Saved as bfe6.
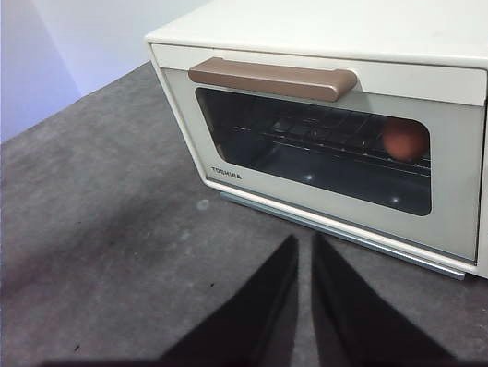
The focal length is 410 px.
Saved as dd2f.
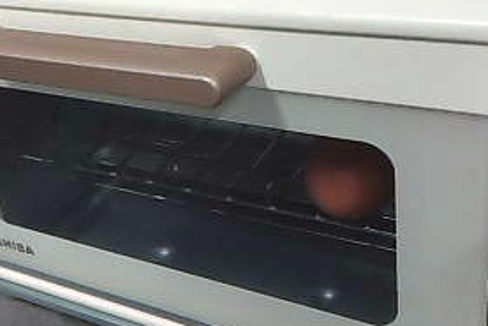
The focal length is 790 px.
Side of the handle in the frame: left.
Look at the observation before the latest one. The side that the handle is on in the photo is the right.
